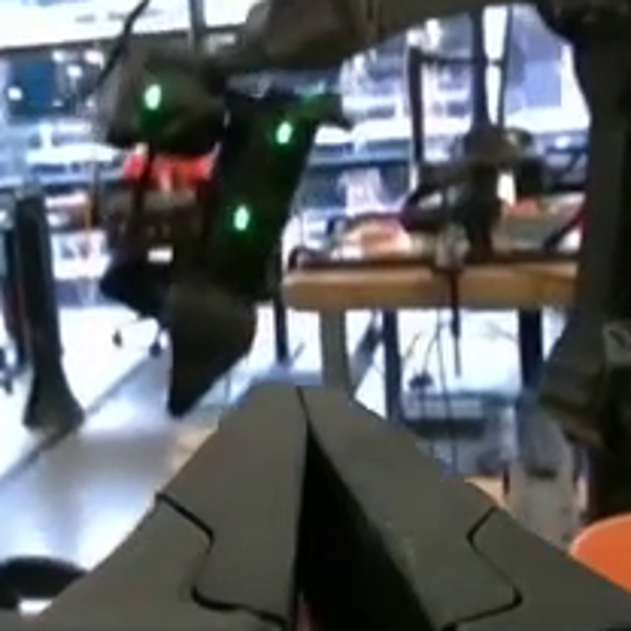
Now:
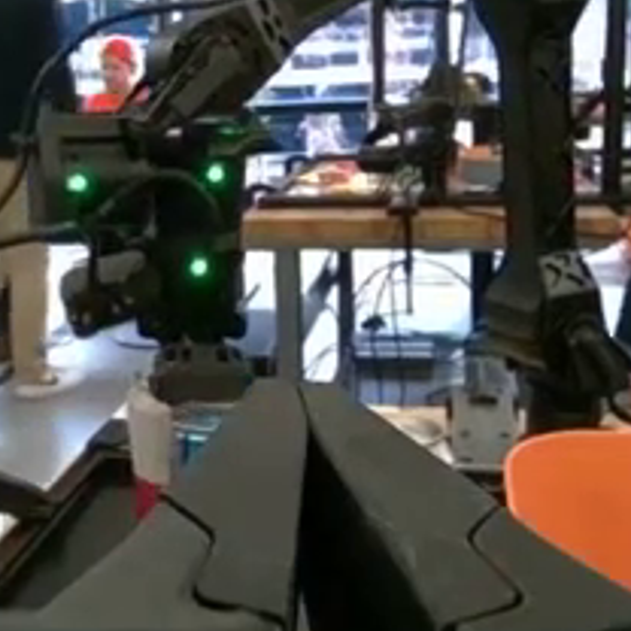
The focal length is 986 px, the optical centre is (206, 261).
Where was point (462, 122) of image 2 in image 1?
[504, 178]
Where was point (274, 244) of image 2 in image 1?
[319, 305]
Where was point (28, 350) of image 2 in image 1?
[73, 415]
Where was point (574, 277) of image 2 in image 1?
out of view
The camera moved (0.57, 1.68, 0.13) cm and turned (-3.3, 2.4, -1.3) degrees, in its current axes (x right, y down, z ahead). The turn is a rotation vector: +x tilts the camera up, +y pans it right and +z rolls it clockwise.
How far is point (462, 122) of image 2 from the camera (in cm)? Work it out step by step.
Match in image 1: (504, 178)
Lens distortion: small
With the camera's turn undone = (504, 178) rotated by (3.3, -2.4, 1.3) degrees = (464, 128)
Shift in y = 128 - 122 = 6 px, too small to triangulate
Estimated depth ~ 225.1 cm
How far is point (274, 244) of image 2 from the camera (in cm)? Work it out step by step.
Match in image 1: (319, 305)
Lens distortion: small
With the camera's turn undone = (319, 305) rotated by (3.3, -2.4, 1.3) degrees = (277, 250)
Shift in y = 250 - 244 = 6 px, too small to triangulate
Estimated depth ~ 214.2 cm
